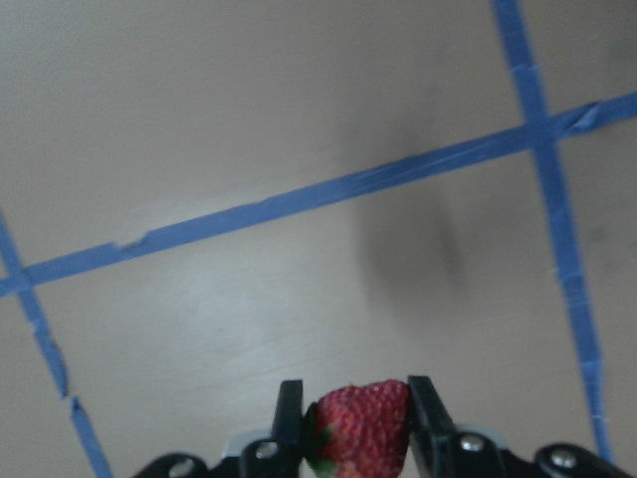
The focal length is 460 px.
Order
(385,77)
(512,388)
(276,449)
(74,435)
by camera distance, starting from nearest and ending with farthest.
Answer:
(276,449) → (385,77) → (512,388) → (74,435)

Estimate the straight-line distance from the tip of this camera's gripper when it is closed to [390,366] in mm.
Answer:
54

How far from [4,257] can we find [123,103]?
0.317 feet

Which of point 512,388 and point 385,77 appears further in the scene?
point 512,388

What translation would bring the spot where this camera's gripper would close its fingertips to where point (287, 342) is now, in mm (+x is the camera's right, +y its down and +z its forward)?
(-27, -11, 53)

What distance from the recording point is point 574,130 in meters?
0.182

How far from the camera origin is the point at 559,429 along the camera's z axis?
20.7 centimetres

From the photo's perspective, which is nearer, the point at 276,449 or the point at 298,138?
the point at 276,449

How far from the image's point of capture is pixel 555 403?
8.08 inches

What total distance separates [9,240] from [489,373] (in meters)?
0.230

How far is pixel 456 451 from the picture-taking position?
0.110 meters

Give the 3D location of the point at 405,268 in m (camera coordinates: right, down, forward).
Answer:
(0.037, 0.012, 0.200)

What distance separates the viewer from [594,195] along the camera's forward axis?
0.610 feet

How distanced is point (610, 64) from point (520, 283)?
3.62 inches

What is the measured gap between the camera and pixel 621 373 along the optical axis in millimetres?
199

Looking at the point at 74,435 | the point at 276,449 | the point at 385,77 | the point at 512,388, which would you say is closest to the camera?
the point at 276,449

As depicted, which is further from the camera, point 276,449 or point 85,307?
point 85,307

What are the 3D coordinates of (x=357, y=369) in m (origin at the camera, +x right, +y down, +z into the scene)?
(0.017, 0.059, 0.212)

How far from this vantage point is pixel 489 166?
0.617 feet

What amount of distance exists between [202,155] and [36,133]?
0.253 feet

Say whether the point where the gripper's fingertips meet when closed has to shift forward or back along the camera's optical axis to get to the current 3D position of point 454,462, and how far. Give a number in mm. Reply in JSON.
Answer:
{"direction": "back", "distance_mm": 55}

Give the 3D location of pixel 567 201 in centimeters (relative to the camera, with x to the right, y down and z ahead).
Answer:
(10.1, -1.6, 18.8)

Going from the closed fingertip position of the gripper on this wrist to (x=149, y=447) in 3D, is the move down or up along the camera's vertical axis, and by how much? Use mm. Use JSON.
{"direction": "down", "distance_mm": 47}

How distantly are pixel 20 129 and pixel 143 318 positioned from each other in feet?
0.331

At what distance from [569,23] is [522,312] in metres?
0.116

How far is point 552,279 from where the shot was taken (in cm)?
19.4

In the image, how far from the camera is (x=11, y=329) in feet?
0.746
